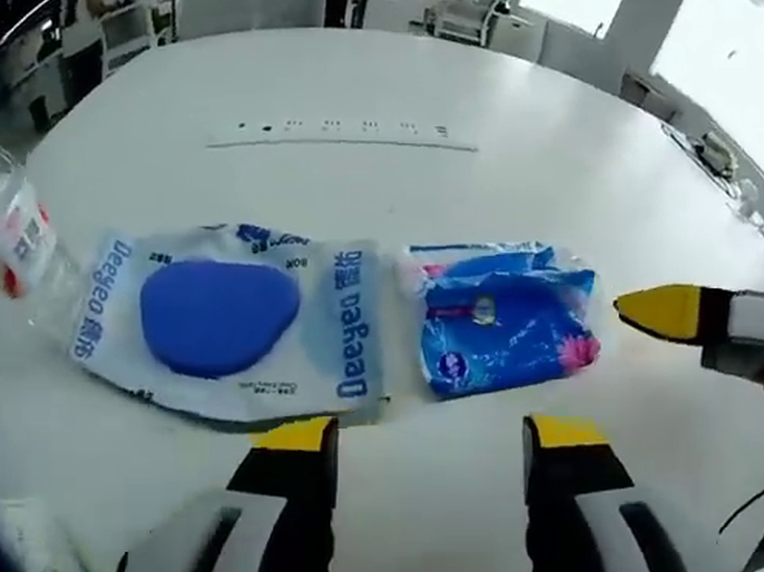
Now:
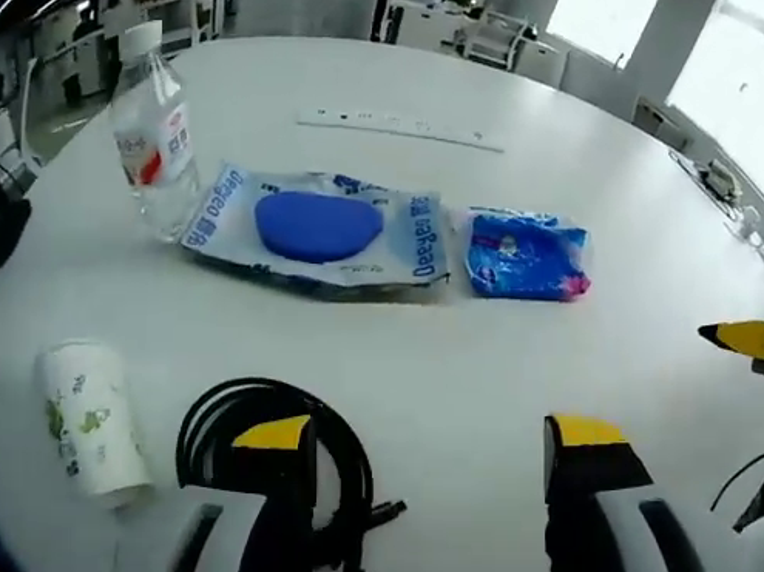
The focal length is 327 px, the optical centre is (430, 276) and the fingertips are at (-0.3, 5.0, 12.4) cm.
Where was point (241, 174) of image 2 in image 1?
[127, 244]
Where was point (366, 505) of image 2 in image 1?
out of view
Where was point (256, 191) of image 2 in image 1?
[145, 266]
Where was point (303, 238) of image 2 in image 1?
[194, 339]
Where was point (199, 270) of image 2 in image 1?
[96, 388]
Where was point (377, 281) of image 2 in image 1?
[287, 411]
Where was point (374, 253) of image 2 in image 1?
[285, 358]
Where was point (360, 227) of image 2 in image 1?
[267, 312]
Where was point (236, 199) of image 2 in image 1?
[122, 283]
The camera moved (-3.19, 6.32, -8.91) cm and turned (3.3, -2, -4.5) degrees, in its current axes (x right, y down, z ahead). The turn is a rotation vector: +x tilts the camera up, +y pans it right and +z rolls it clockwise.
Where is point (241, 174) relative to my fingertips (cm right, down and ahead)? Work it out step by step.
Same point in image 1: (127, 244)
Lens distortion: too large to triangulate
Estimated depth ≈ 25.5 cm
Right of the camera ≈ -17.5 cm
Down from the camera ≈ -9.4 cm
Offset = (right, down, depth) - fingertips = (-17.5, -9.4, 25.5) - (-0.3, 5.0, 12.4) = (-17.2, -14.4, 13.1) cm
Is that point where the fingertips would close? no
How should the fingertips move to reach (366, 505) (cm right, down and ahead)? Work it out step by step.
Same point in image 1: out of view, so can't triangulate
Estimated depth ≈ 13.6 cm
Right of the camera ≈ -3.3 cm
Down from the camera ≈ 11.8 cm
Offset = (right, down, depth) - fingertips = (-3.3, 11.8, 13.6) - (-0.3, 5.0, 12.4) = (-3.0, 6.8, 1.2) cm
Is that point where the fingertips would close? no
